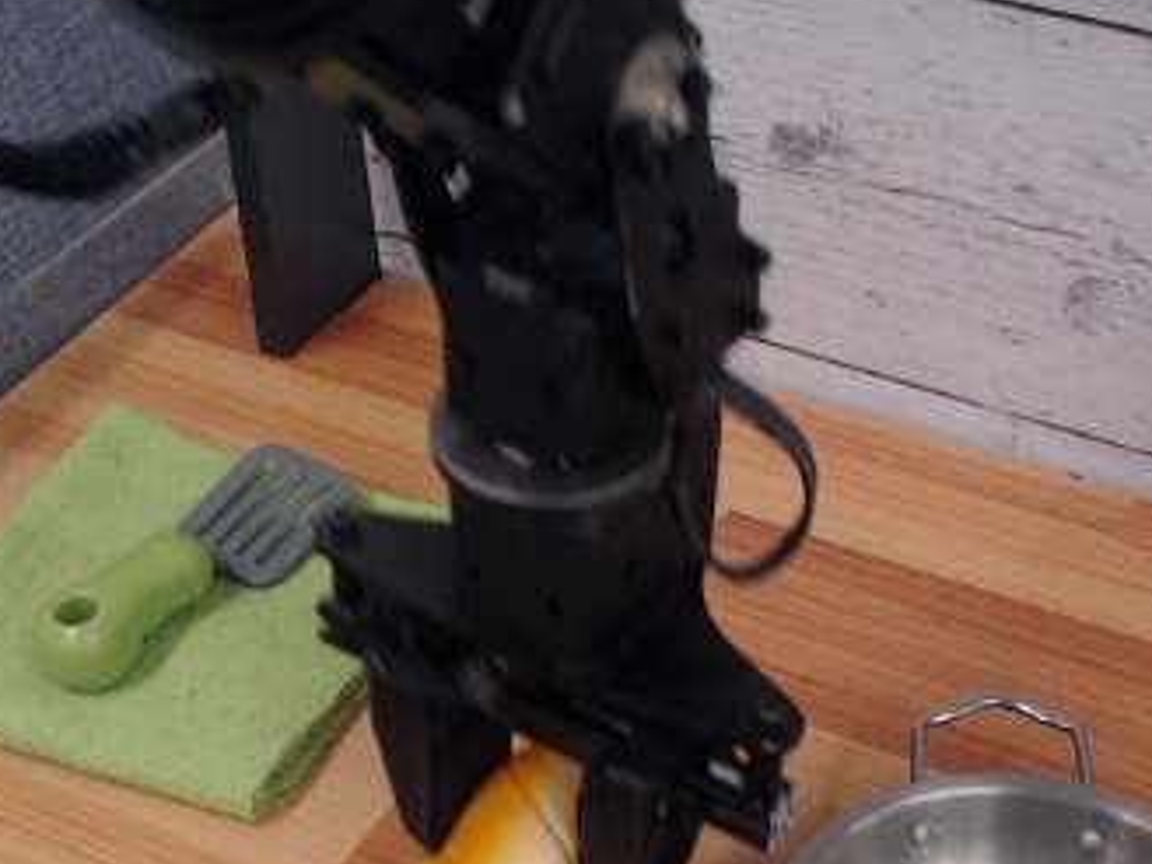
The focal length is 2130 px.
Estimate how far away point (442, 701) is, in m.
0.401
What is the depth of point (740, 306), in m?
0.349
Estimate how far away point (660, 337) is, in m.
0.327
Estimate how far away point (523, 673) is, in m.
0.377
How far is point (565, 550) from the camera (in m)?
0.354
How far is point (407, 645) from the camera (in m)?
0.399
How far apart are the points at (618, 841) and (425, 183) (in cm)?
12.5
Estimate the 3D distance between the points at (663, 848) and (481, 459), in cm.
8.6
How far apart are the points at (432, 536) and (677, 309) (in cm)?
9.1
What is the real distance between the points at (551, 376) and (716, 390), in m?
0.049
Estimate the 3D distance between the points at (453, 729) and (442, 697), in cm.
2.0
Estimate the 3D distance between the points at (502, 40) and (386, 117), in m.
0.020
